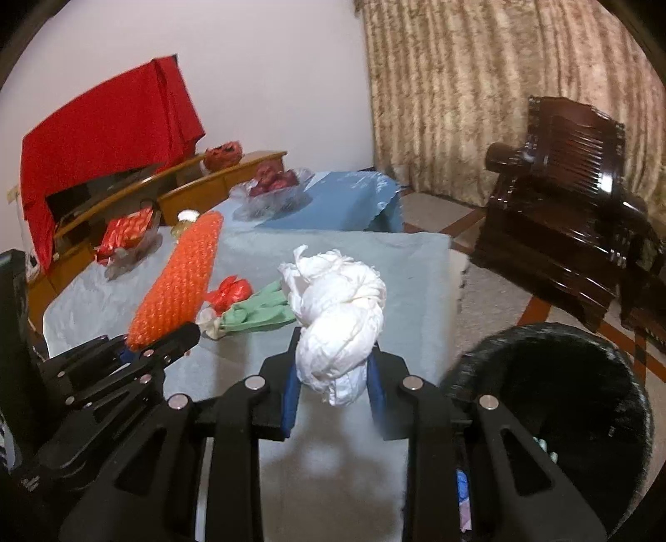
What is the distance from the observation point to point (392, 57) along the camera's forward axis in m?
1.63

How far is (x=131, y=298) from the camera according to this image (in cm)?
46.3

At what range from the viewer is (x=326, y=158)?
2.09 meters

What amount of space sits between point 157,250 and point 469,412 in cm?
84.3

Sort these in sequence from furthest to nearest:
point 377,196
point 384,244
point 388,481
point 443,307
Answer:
point 377,196, point 384,244, point 443,307, point 388,481

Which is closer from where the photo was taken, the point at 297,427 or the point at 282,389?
the point at 282,389

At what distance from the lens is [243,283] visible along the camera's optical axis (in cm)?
39.1

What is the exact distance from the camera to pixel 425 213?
1.79m

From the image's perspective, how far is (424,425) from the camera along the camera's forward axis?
0.06 metres

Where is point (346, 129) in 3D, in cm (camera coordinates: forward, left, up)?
(207.8, -10.9, 131.4)

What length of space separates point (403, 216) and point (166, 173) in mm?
1544

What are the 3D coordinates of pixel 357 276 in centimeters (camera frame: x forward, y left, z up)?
(13.0, -1.2, -0.2)

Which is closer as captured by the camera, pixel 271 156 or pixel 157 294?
pixel 157 294

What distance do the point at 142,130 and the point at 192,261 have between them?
55.24 inches

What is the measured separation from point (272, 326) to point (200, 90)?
1.74 m

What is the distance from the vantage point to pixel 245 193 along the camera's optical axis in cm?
69.9

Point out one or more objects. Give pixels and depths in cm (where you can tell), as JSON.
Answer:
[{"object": "grey-blue covered table", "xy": [416, 267], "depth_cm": 37.7}, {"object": "black trash bin", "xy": [554, 400]}, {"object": "knotted white plastic bag", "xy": [337, 321], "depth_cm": 10.6}, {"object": "dark wooden armchair", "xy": [562, 200]}, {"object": "green rubber glove", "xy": [258, 313], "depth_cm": 34.3}]

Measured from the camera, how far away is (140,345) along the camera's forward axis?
12.3 cm
